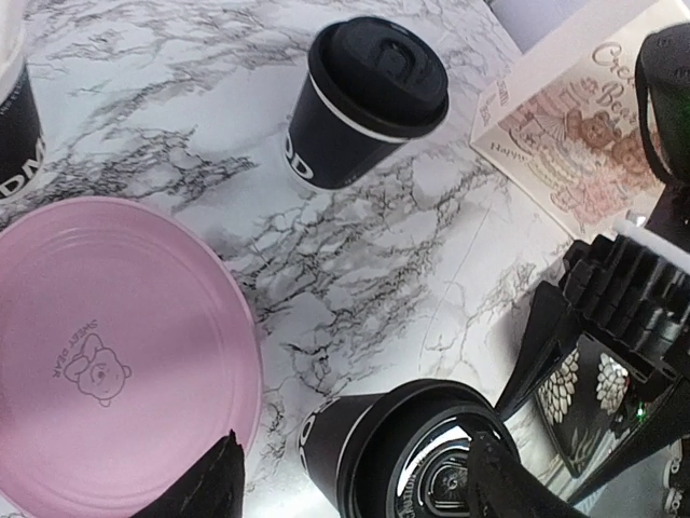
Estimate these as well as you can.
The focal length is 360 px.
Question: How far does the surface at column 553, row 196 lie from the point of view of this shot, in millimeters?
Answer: 390 millimeters

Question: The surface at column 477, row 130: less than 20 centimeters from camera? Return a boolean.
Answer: False

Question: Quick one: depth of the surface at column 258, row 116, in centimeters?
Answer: 27.1 centimeters

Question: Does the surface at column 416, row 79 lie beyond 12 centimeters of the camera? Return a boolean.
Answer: True

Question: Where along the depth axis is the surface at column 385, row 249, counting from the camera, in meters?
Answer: 0.288 meters

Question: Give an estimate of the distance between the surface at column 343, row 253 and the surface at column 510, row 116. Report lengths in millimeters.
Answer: 222 millimeters

